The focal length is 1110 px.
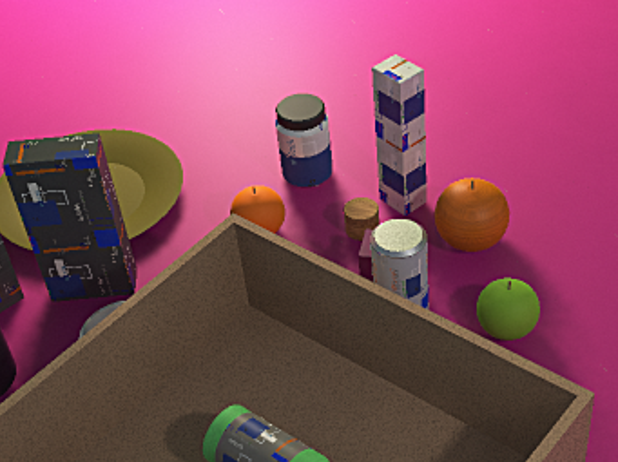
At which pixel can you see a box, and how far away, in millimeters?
(399, 133), 1176 millimeters

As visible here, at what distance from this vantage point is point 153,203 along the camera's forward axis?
4.234 feet

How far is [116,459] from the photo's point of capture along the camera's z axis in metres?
1.032

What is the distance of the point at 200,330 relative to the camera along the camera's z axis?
1.113m

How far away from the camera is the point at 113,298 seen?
119.6 cm

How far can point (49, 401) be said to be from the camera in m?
0.974

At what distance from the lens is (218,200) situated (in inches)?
51.24

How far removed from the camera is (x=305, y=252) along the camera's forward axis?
3.432ft

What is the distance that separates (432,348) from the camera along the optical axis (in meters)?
0.989
